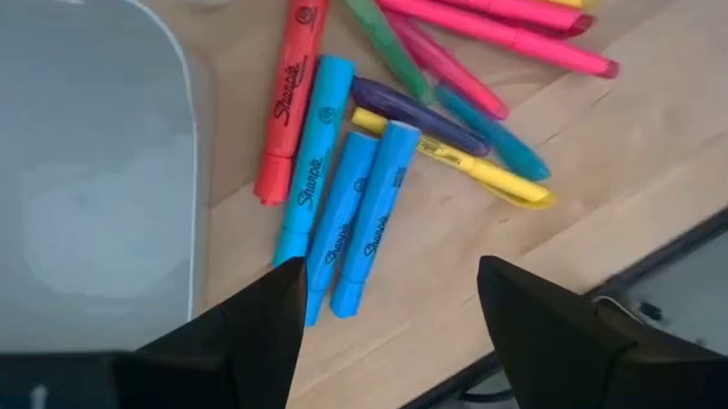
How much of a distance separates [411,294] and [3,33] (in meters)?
0.251

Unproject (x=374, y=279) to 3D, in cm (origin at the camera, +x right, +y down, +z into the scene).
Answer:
(0.7, 4.8, 25.1)

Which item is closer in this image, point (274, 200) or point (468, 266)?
point (274, 200)

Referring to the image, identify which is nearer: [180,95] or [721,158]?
[180,95]

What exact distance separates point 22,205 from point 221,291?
111mm

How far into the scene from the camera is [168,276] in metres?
0.224

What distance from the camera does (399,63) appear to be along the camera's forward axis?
0.200 meters

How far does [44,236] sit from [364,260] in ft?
0.563

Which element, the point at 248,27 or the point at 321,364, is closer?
the point at 248,27

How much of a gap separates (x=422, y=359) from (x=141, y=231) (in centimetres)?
20.0

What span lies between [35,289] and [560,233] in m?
0.319

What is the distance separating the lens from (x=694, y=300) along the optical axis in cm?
30.2

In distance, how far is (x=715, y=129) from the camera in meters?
0.259

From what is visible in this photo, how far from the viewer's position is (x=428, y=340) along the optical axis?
27.3 cm

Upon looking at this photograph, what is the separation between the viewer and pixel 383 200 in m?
0.208

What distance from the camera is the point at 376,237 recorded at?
0.216m

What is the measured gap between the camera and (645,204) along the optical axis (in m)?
0.268

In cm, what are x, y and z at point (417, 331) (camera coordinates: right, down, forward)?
(3.7, 8.8, 26.9)

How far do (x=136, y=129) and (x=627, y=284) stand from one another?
0.332 m

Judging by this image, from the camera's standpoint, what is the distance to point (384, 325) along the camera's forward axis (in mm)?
263

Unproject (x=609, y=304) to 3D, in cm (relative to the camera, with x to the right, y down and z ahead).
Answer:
(16.7, 6.8, 26.6)
